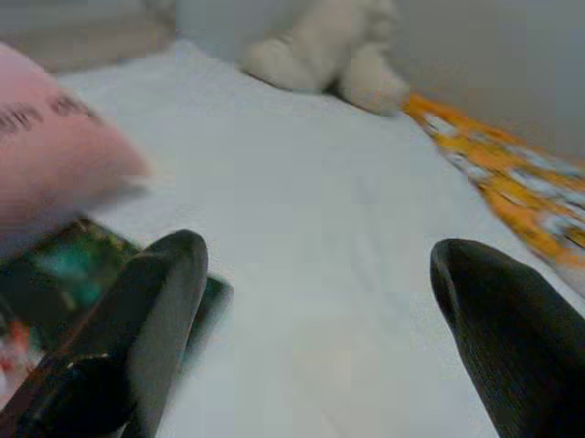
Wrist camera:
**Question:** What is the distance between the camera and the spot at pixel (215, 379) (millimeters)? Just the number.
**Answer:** 241

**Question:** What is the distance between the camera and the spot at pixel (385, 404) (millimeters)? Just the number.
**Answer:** 264

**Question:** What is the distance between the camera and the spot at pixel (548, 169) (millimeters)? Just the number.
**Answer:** 1017

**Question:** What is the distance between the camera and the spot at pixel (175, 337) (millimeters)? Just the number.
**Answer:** 78

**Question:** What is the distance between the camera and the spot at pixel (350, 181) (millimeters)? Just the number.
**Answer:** 583

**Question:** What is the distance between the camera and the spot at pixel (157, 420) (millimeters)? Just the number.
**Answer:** 72

